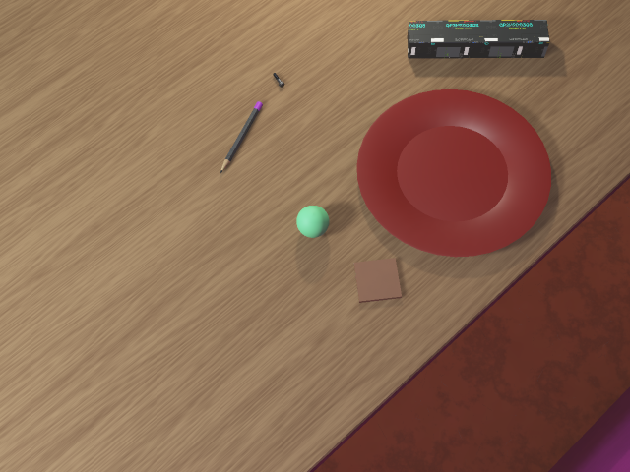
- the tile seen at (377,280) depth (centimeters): 93.2
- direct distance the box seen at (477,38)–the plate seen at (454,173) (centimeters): 21.1
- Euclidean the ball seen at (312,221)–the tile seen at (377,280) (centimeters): 11.2
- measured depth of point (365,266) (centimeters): 94.1
